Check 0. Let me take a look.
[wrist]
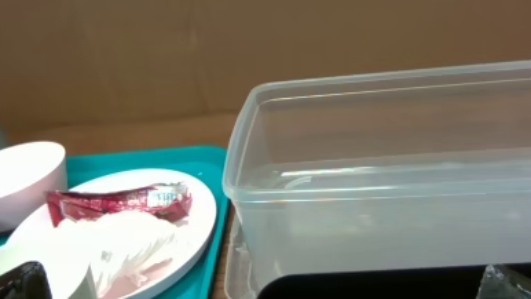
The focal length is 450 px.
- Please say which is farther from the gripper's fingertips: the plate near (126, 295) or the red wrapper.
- The red wrapper.
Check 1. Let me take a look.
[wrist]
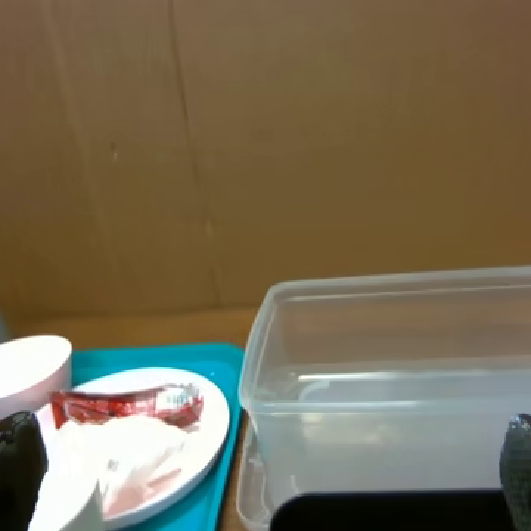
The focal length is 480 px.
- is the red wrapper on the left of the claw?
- Yes.
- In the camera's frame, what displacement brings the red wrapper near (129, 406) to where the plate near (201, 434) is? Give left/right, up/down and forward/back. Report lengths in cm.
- 6.9 cm to the right, 1.6 cm down and 2.5 cm back.
